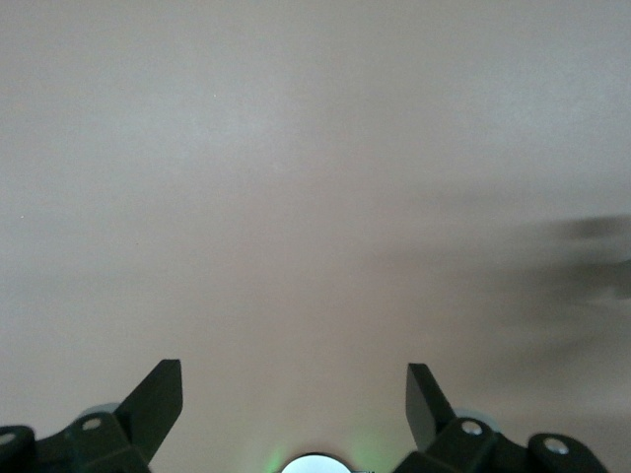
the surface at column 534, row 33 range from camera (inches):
20.7
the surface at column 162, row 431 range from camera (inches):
5.3
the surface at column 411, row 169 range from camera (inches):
22.7
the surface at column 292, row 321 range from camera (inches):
25.2
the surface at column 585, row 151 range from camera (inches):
21.9
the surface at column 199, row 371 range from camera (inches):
26.4
